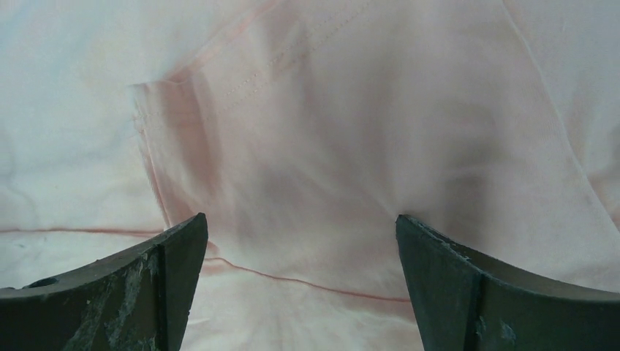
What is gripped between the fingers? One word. Nothing
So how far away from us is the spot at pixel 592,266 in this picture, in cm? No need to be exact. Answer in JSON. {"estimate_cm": 12}
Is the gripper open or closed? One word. Open
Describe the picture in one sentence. Two black gripper fingers are seen in front of pale pink, wrinkled fabric with visible folds and edges.
